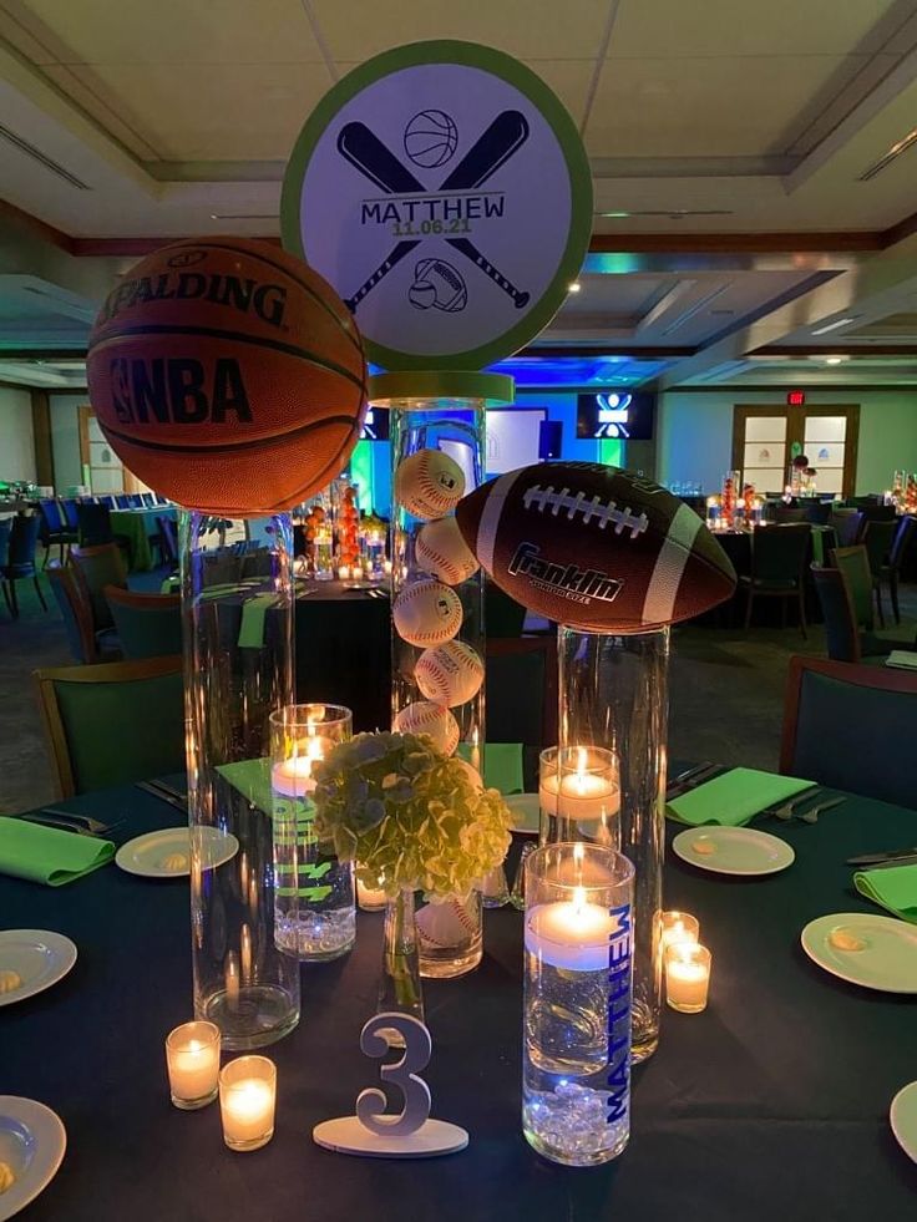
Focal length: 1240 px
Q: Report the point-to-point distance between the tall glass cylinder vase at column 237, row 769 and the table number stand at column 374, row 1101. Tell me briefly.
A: Best guess: 13.8 in.
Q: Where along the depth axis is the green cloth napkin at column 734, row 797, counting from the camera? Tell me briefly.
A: Estimated at 65.6 in.
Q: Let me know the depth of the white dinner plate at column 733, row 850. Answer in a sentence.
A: The camera is 58.1 in from the white dinner plate at column 733, row 850.
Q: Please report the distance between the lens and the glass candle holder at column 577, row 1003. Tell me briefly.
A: Somewhere near 37.6 in.
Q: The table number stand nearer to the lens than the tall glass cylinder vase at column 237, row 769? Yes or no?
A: yes
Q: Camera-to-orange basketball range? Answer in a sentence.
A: I'd say 41.7 in.
